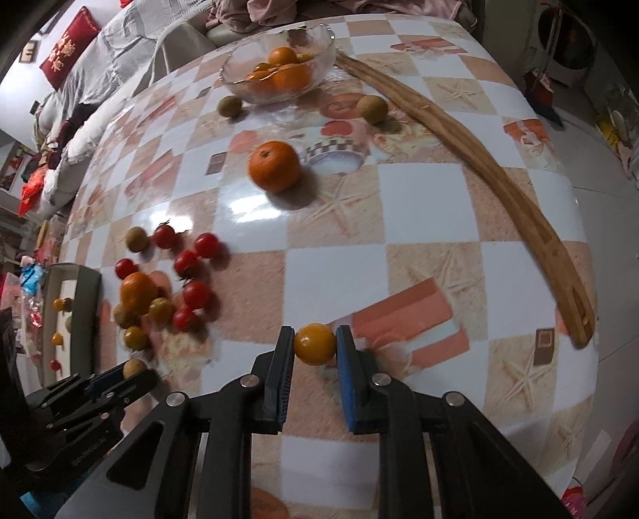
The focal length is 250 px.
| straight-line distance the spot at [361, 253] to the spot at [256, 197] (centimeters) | 9.3 |
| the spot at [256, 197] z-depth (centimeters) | 18.2 |
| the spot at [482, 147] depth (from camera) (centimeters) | 13.5 |
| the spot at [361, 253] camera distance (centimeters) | 15.2 |
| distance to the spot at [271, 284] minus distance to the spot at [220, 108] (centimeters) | -4.0 |
